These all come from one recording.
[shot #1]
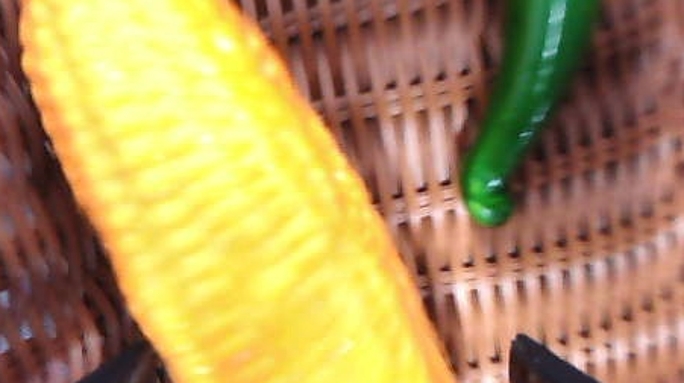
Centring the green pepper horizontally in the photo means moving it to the left.
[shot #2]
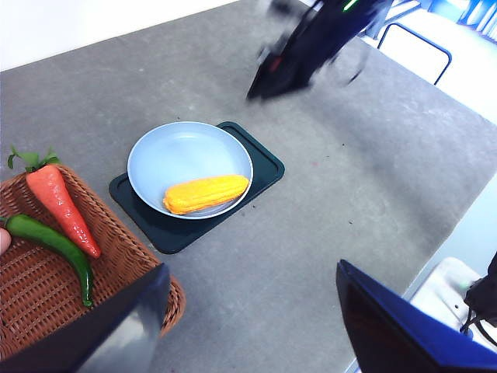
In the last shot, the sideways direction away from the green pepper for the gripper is right.
